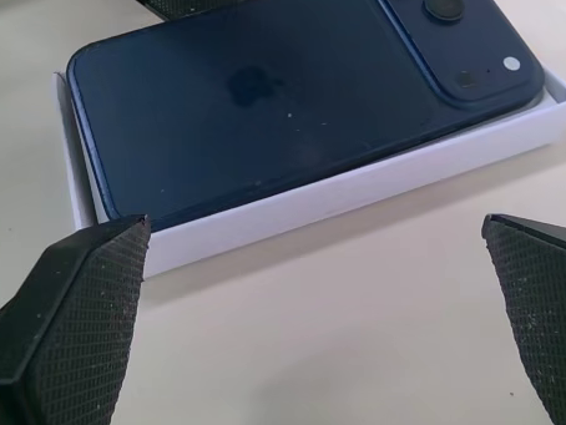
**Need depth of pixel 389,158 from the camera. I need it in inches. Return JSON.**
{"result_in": 6.8}

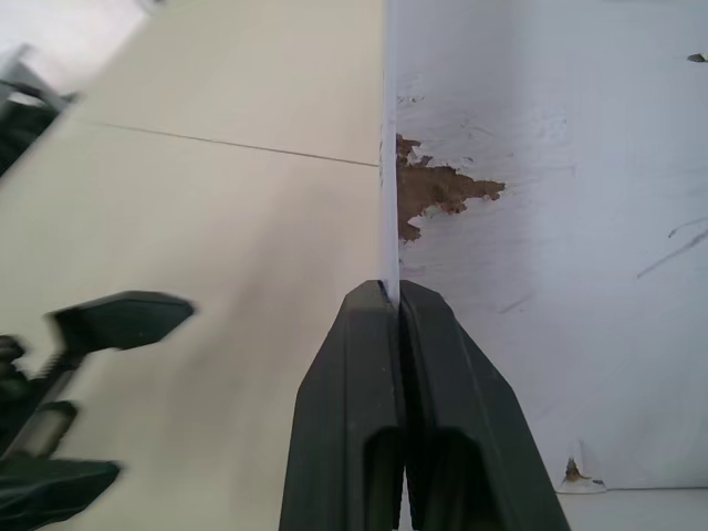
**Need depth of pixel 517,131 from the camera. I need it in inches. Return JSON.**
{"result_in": 5.9}

